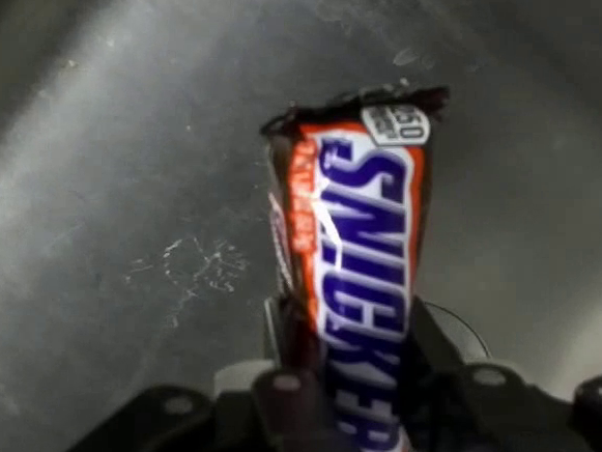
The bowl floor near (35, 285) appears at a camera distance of 36.9 centimeters.
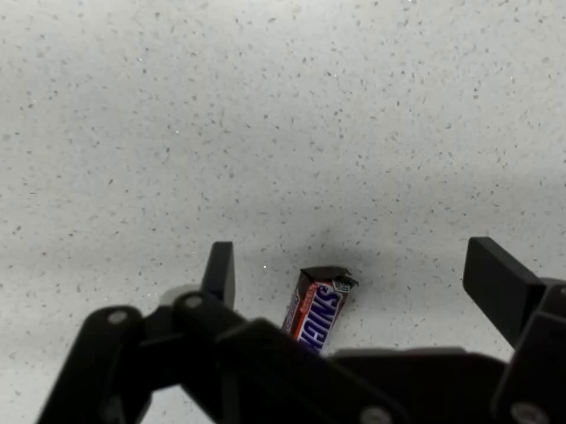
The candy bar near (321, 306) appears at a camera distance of 27.2 centimeters.
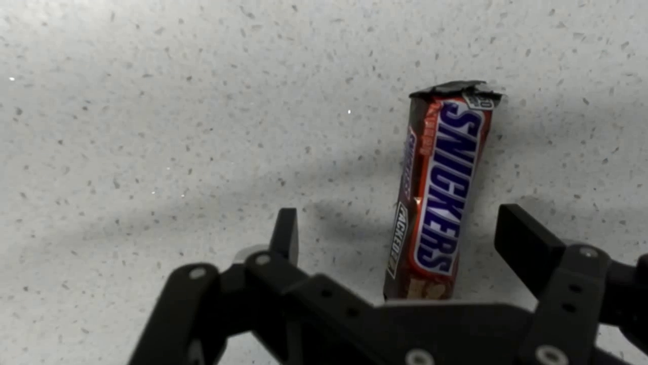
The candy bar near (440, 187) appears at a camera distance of 15.3 centimeters.
